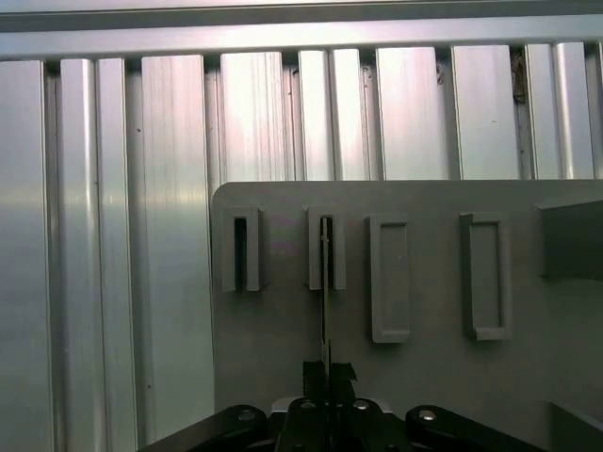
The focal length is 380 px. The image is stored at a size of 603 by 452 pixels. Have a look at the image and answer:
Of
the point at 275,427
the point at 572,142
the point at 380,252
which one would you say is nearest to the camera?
the point at 275,427

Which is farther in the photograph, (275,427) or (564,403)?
(564,403)

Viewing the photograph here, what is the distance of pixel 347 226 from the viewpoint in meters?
0.18

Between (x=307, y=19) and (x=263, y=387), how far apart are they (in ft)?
0.60

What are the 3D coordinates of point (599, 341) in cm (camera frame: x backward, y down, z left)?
(-18.0, 5.4, -14.6)

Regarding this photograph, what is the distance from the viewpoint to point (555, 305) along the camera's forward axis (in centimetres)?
18.0

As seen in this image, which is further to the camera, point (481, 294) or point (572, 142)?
point (572, 142)

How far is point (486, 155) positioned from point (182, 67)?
0.528 ft

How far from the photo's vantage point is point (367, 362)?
0.18 metres

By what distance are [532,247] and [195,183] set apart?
0.17 metres

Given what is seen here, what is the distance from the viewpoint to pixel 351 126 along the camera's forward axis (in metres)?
0.19

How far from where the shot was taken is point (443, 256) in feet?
0.58

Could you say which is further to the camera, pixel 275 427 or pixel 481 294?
pixel 481 294

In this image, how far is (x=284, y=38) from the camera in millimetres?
189

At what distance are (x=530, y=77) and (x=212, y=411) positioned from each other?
0.23 m

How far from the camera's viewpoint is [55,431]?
0.18m

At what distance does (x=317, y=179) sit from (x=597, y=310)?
0.498 ft

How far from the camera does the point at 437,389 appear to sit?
0.18 metres

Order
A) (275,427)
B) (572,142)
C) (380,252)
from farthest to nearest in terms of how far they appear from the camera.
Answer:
1. (572,142)
2. (380,252)
3. (275,427)

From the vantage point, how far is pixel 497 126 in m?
0.19

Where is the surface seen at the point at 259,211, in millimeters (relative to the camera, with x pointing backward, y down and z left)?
(-164, -9, 18)

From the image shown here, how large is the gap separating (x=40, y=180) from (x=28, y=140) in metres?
0.02

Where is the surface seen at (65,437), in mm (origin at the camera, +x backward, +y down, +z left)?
(-178, 99, 113)
